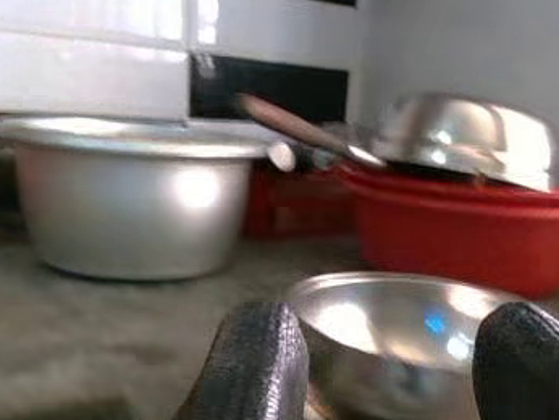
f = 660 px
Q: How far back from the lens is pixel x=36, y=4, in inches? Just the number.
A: 33.1
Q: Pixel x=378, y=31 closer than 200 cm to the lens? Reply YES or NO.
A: YES
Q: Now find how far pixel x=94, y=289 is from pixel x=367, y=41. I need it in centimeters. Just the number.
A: 67.6
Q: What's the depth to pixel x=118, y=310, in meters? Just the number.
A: 0.498
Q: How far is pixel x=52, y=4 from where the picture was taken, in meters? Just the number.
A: 0.848
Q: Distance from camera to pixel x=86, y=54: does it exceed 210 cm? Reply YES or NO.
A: NO
